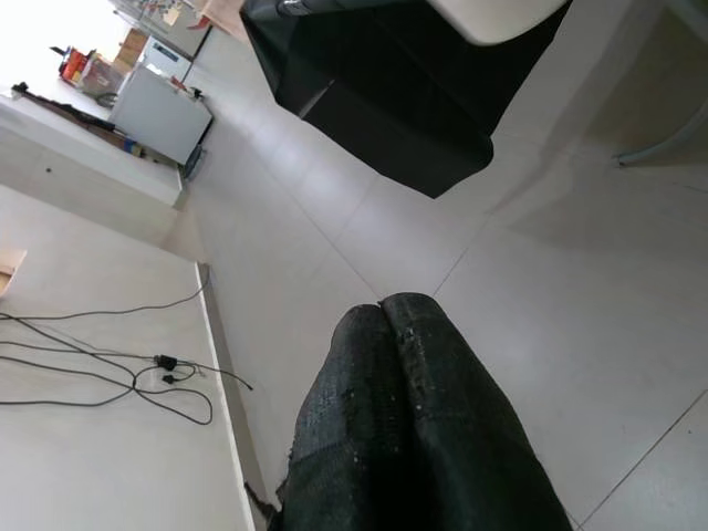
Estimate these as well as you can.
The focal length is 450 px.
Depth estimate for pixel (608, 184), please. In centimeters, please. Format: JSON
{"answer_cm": 84.6}
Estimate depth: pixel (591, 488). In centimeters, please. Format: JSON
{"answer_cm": 70.1}
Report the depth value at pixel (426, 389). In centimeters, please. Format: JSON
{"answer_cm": 6.6}
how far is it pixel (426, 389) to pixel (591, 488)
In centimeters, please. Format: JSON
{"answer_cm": 79.8}
